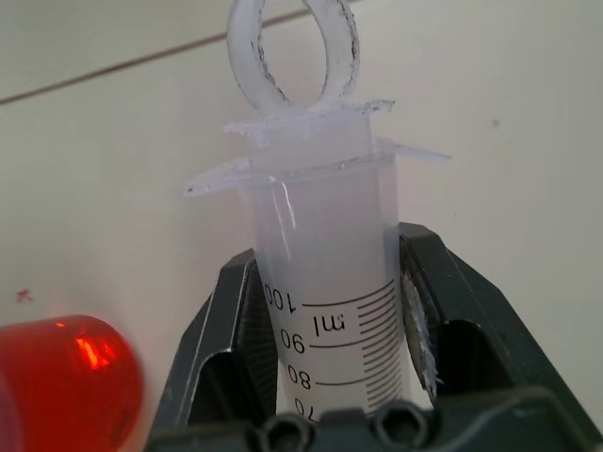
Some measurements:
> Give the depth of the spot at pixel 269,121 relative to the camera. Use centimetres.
~6.9 centimetres
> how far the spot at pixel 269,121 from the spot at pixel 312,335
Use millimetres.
~43 millimetres
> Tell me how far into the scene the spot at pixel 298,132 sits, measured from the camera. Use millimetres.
~69 millimetres
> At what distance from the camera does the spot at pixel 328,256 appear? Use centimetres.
~7.1 centimetres
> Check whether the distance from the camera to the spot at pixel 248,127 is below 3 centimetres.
No
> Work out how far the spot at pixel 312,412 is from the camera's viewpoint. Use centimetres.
~8.1 centimetres
